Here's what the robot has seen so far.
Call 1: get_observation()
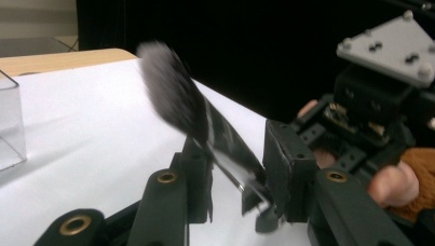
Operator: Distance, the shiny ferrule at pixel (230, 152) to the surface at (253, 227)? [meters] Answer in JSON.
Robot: {"value_m": 0.209}
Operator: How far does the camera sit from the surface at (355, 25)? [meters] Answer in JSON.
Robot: {"value_m": 0.780}
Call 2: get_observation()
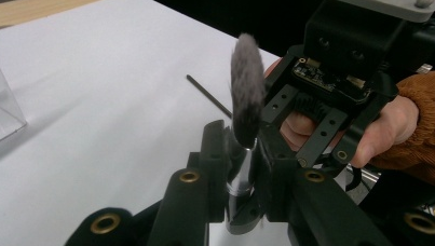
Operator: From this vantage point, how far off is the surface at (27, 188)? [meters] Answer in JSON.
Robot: {"value_m": 0.194}
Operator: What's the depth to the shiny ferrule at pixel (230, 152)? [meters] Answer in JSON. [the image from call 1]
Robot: {"value_m": 0.082}
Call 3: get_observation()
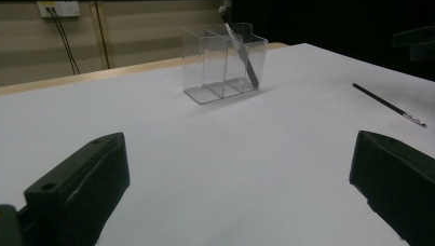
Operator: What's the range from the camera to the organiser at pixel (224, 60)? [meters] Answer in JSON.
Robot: {"value_m": 0.340}
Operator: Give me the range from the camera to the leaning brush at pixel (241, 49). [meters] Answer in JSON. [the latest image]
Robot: {"value_m": 0.347}
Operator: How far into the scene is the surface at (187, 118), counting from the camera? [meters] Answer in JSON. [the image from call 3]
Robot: {"value_m": 0.324}
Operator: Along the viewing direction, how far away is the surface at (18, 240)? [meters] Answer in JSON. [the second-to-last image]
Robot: {"value_m": 0.170}
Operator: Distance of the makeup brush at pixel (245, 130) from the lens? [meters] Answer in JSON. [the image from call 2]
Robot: {"value_m": 0.076}
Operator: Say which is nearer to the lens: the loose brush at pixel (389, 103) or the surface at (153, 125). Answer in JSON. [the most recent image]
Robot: {"value": "surface at (153, 125)"}
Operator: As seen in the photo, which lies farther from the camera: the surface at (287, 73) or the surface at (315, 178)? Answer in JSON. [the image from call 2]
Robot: {"value": "surface at (287, 73)"}
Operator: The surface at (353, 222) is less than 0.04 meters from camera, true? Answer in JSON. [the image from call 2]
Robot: {"value": false}
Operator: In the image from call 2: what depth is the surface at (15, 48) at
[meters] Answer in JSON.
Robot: {"value_m": 0.302}
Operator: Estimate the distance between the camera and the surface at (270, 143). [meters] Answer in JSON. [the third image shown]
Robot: {"value_m": 0.289}
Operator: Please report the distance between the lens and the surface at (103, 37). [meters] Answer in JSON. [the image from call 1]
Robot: {"value_m": 1.250}
